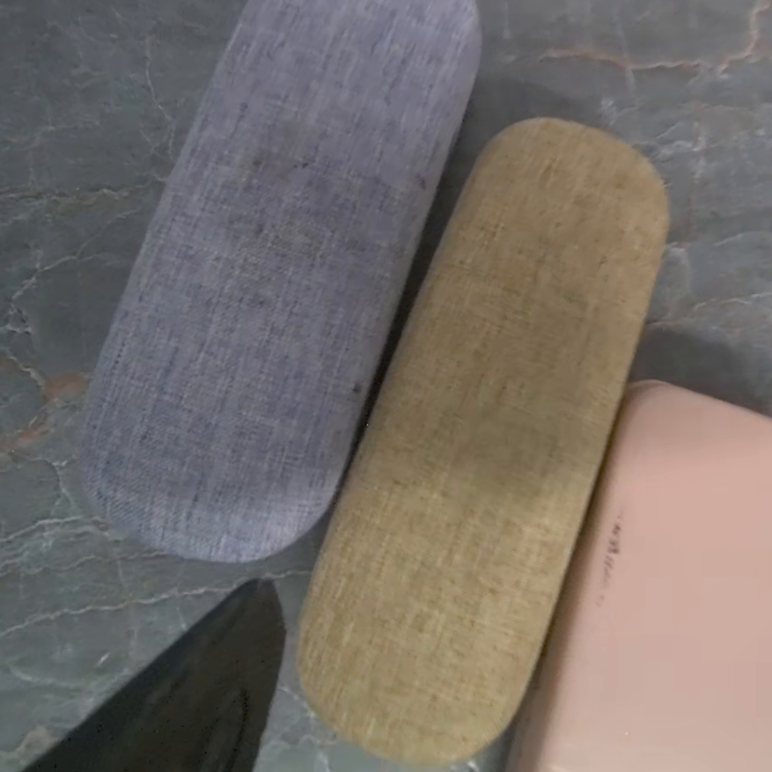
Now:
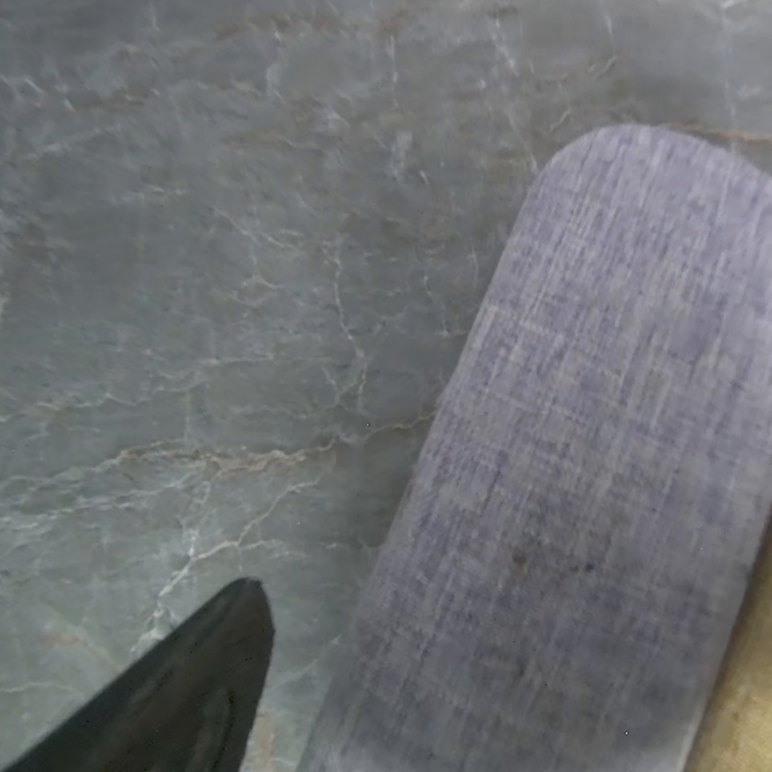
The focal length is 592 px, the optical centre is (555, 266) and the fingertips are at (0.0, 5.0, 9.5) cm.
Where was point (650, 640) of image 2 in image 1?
[350, 210]
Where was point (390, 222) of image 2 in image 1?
[189, 26]
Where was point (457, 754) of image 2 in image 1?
[218, 284]
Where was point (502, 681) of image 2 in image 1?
[247, 236]
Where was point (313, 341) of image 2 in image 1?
[131, 111]
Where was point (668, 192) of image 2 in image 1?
out of view
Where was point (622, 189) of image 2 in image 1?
out of view
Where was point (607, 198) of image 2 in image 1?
out of view
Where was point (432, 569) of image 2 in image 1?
[198, 177]
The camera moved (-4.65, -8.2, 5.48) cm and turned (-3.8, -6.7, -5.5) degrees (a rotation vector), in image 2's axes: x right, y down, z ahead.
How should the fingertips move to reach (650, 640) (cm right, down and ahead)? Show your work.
In image 1: (350, 210)
Lens distortion: small
Without the rotation = (350, 210) rotated by (3.8, 6.7, 5.5) degrees = (431, 157)
Disparity in y = 157 − 640 = -483 px
Pixels from centre = 157 − 266 = -109 px
Depth = (focal length × move down − pixels from centre × move ahead) ÷ disparity = (592 × (-8.2) − (-109) × 5.48) ÷ (-483) = (-4854.4 − (-597.32)) ÷ (-483) = -4257.08 ÷ (-483) = 8.8 cm
Right of the camera ≈ 1.4 cm
Down from the camera ≈ 5.2 cm
From the fingertips = (right, down, depth) − fingertips = (1.4, 5.2, 8.8) − (0.0, 5.0, 9.5) = (1.4, 0.2, -0.7) cm
Between the fingers? yes
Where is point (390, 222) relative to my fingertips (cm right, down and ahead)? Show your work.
In image 1: (189, 26)
Lens distortion: small
Without the rotation = (189, 26) rotated by (3.8, 6.7, 5.5) degrees = (294, -35)
Disparity in y = -35 − 222 = -257 px
Pixels from centre = -35 − 266 = -301 px
Depth = (focal length × move down − pixels from centre × move ahead) ÷ disparity = (592 × (-8.2) − (-301) × 5.48) ÷ (-257) = (-4854.4 − (-1649.48)) ÷ (-257) = -3204.92 ÷ (-257) = 12.5 cm
Right of the camera = (x − centre x) × depth ÷ focal length = (390 − 555) × 12.5 ÷ 592 = -3.5 cm
Down from the camera = (y − centre y) × depth ÷ focal length = (222 − 266) × 12.5 ÷ 592 = -0.9 cm
From the fingertips = (right, down, depth) − fingertips = (-3.5, -0.9, 12.5) − (0.0, 5.0, 9.5) = (-3.5, -5.9, 3.0) cm
Between the fingers? no
